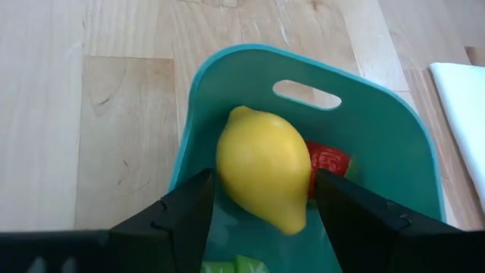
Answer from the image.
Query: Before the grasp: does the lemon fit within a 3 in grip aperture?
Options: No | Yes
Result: Yes
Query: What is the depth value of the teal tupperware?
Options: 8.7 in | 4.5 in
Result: 4.5 in
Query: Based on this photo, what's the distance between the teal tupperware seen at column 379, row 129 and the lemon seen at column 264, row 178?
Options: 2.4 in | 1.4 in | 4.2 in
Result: 2.4 in
